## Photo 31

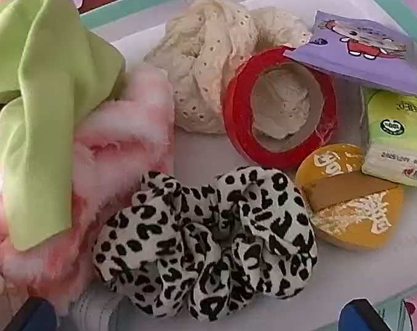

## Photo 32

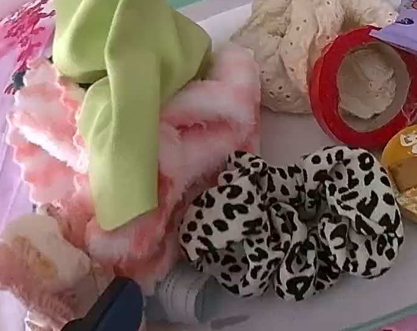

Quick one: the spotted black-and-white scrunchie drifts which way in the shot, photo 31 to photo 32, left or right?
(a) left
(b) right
b
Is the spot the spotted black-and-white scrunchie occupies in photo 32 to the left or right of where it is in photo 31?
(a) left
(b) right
b
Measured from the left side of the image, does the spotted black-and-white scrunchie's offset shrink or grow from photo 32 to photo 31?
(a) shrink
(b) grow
a
